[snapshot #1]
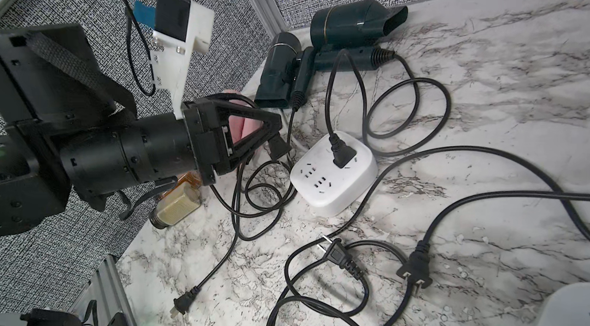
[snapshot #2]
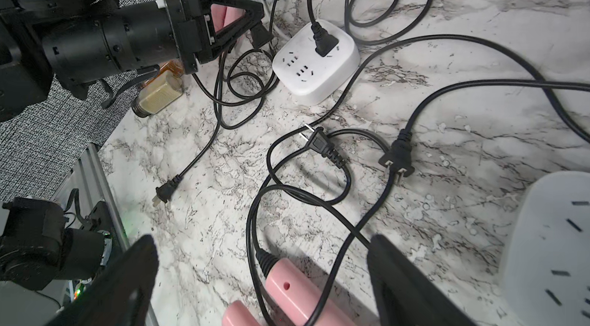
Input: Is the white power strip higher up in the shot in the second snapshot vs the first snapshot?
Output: Yes
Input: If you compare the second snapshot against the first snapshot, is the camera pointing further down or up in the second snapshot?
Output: Down
